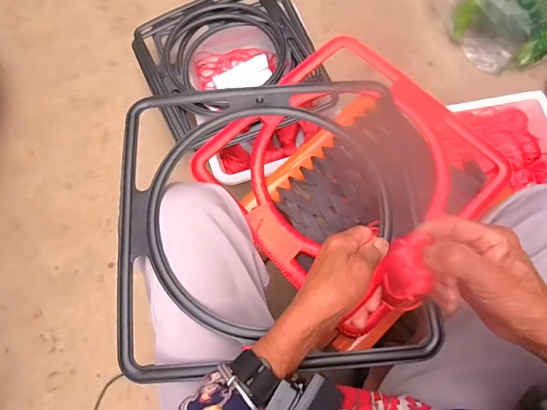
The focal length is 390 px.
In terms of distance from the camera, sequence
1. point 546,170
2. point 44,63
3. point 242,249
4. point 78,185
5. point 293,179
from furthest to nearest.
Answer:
point 44,63, point 78,185, point 546,170, point 293,179, point 242,249

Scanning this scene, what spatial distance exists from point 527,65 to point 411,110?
1.948 feet

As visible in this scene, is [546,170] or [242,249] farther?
[546,170]

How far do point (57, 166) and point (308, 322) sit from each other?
816mm

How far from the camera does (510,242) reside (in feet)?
1.05

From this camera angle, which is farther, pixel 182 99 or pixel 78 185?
pixel 78 185

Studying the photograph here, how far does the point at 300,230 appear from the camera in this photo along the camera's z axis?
0.53 meters

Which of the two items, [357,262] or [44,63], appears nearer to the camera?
[357,262]

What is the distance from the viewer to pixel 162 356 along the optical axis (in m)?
0.41

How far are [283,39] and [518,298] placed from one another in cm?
73.4

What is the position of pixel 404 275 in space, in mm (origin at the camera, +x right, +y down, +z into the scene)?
(109, 58, 323)

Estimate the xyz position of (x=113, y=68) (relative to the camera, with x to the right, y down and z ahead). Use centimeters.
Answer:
(-41.2, -35.0, 100.2)

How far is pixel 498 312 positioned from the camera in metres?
0.30

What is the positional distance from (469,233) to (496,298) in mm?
56

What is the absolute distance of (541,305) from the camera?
0.30 metres

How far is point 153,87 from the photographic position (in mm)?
843

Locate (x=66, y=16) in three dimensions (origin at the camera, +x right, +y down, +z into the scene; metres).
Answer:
(-0.560, -0.510, 1.054)

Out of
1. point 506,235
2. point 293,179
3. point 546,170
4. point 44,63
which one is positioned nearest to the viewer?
point 506,235

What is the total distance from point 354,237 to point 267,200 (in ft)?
0.56

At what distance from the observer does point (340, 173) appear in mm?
560

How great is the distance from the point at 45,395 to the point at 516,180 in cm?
101.6

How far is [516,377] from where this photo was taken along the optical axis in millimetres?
404

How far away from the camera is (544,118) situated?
775 millimetres
